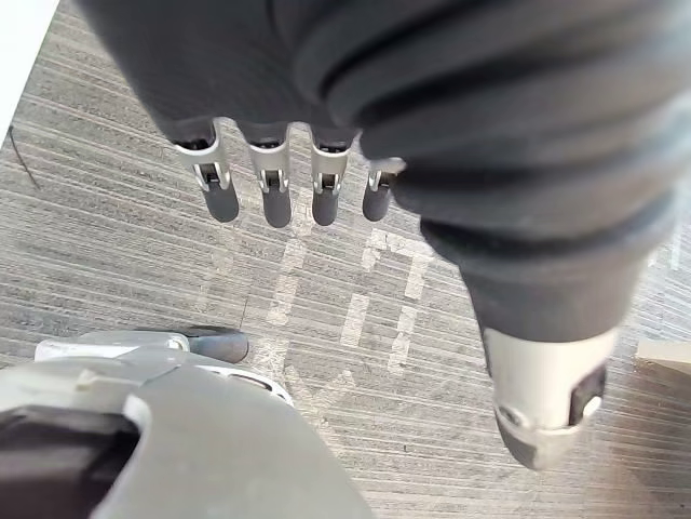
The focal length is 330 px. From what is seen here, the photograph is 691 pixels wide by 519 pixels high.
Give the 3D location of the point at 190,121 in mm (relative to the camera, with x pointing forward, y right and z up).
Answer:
(93, -47, 42)

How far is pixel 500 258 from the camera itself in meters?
0.06

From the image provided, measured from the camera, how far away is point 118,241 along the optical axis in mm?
587

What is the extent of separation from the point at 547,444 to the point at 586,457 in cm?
109.9

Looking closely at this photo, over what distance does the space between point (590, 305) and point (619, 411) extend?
1.20 metres

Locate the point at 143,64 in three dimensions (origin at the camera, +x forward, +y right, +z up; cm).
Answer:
(7.2, -4.7, 4.5)

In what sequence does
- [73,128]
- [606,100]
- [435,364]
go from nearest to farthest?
[606,100]
[73,128]
[435,364]

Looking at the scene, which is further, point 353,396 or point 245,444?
point 353,396

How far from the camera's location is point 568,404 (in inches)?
2.85

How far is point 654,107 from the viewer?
0.05 m

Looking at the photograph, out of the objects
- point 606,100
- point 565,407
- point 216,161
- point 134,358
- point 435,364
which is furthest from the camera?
point 435,364

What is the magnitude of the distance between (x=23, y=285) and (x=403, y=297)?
70.0 centimetres

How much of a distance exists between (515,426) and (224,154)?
135 mm

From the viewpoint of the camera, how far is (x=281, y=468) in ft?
0.33

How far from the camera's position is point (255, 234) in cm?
65.9

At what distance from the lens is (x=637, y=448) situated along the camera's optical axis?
3.098 ft

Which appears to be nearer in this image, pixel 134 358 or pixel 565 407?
pixel 565 407

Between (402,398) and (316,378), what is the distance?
0.660ft

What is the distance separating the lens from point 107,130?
0.59 metres

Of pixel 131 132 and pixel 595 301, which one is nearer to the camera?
pixel 595 301

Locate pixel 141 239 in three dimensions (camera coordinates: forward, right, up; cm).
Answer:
(59.8, -39.0, 5.2)

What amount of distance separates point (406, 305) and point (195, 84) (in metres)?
0.70

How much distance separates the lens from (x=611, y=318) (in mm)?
64
